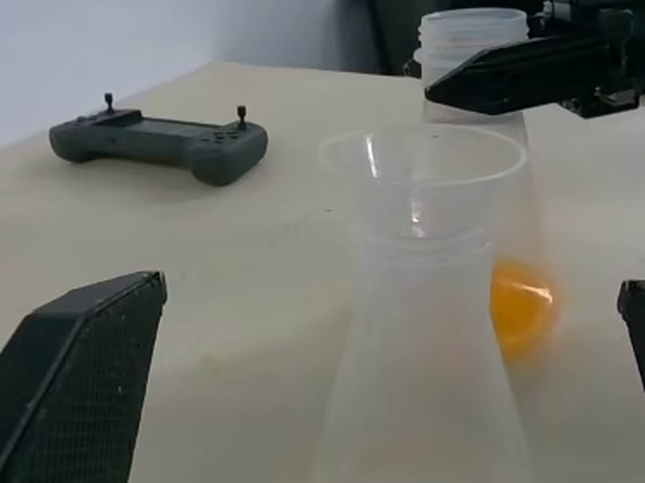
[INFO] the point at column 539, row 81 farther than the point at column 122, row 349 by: 205 mm.
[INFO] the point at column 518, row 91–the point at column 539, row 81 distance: 10 mm.
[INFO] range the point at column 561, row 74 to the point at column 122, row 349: 255 mm.
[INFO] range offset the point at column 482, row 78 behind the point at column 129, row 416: 203 mm.
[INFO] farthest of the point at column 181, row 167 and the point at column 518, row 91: The point at column 181, row 167.
